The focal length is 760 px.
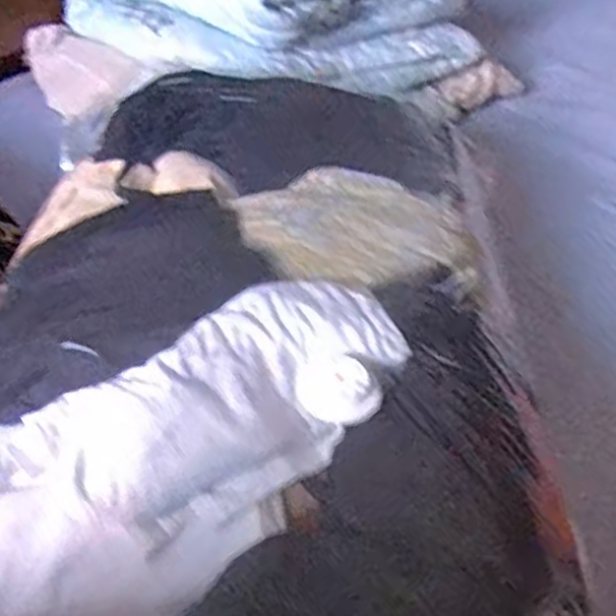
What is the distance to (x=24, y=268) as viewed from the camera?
0.594 m

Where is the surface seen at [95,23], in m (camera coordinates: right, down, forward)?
(-0.302, -0.403, 1.061)

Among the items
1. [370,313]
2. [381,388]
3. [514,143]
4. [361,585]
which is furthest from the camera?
[514,143]

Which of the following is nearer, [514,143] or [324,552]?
[324,552]

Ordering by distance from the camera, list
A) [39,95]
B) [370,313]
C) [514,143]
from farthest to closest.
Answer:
[514,143] → [39,95] → [370,313]

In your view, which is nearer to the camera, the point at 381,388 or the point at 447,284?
the point at 381,388

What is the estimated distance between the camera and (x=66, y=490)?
17.32 inches

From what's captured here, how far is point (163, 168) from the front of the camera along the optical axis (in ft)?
2.232

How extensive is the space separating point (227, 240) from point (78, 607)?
29.8cm

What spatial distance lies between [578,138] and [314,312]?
84.1 centimetres

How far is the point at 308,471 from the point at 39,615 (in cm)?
18.7

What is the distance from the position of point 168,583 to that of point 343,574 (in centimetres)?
10.3

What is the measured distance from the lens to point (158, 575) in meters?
0.435

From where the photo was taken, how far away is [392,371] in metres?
0.507

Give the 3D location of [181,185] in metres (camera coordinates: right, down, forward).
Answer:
(-0.112, -0.107, 0.660)

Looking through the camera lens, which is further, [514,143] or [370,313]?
[514,143]

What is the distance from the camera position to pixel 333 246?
614mm

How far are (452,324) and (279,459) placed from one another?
0.171 m

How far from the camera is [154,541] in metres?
0.440

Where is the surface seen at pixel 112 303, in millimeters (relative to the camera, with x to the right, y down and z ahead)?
(-145, -3, 549)

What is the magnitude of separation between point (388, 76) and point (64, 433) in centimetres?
78.6

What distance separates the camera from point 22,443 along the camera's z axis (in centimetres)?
45.4

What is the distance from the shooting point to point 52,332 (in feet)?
1.715
